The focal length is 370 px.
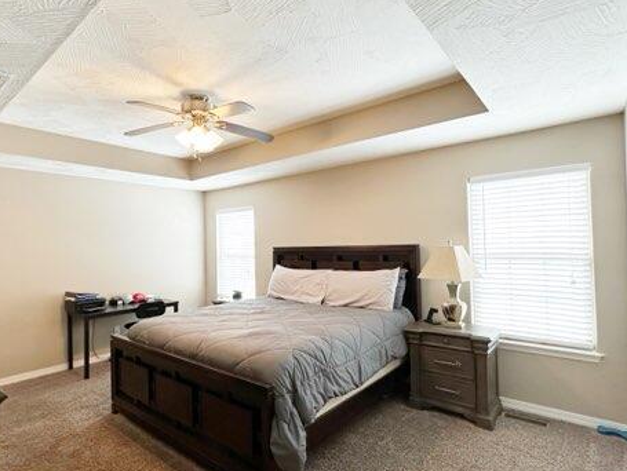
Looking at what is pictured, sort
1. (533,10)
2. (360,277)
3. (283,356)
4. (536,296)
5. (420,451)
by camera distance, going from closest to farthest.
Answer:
1. (533,10)
2. (283,356)
3. (420,451)
4. (536,296)
5. (360,277)

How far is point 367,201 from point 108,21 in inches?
112

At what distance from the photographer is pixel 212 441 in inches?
87.9

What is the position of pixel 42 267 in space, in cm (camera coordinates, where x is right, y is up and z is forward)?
(-306, -36, 403)

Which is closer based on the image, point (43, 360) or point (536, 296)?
point (536, 296)

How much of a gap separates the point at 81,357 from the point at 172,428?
2.61 metres

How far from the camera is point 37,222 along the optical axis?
401 centimetres

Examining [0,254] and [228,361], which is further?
[0,254]

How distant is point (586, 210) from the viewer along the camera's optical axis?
2911 mm

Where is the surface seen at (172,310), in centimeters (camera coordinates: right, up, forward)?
(-196, -104, 505)

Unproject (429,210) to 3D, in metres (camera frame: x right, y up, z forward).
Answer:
(1.11, 0.25, 3.65)

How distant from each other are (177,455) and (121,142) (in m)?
3.20

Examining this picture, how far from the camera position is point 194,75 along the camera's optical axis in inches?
97.2

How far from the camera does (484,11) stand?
5.08 feet

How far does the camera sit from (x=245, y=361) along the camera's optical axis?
2121 mm

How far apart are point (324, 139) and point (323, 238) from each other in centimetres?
131

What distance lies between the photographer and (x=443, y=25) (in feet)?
5.35

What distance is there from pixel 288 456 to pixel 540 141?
296cm

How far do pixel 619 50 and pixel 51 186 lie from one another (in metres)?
5.02

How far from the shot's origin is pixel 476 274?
323cm

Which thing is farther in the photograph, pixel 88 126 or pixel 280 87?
pixel 88 126

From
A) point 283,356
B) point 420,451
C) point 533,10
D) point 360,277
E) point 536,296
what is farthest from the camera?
point 360,277

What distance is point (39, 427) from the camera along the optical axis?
2787 mm
